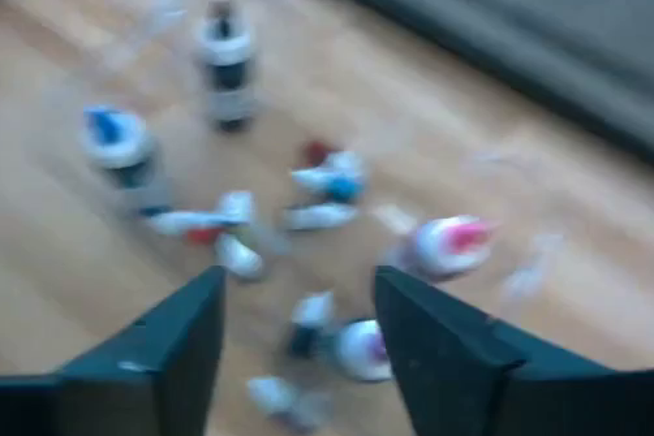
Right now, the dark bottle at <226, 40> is 20 centimeters from the gripper tips.
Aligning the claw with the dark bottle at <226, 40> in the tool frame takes 4 centimeters to the left and 7 centimeters up.
